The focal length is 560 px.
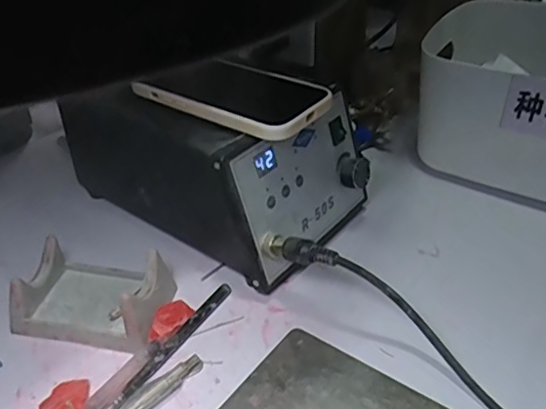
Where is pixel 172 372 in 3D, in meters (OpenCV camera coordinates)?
(-0.063, 0.105, 0.347)

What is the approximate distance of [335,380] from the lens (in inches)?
13.80

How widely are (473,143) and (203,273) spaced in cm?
26.1

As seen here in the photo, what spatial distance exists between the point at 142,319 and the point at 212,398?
6.9 centimetres

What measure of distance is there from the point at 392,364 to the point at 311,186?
143mm

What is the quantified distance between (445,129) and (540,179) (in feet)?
0.30

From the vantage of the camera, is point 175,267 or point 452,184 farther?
point 452,184

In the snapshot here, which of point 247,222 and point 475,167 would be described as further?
point 475,167

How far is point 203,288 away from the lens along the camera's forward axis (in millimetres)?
415

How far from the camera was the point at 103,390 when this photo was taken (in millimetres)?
341

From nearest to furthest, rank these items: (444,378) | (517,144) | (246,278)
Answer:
1. (444,378)
2. (246,278)
3. (517,144)

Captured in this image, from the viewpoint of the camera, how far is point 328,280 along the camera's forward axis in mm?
419

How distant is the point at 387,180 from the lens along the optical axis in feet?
1.71

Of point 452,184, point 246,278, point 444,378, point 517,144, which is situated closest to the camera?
point 444,378

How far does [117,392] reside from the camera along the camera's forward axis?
13.46 inches

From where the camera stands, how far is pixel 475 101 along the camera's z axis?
0.47 metres

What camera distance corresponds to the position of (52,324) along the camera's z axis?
37.9 cm

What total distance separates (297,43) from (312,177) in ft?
0.68

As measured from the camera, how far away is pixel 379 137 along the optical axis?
0.59 meters

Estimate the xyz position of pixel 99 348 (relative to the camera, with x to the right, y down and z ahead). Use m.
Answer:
(-0.116, 0.096, 0.374)

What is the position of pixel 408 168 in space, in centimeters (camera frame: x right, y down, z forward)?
(13.0, -3.4, 53.8)

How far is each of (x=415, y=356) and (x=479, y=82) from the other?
232 millimetres
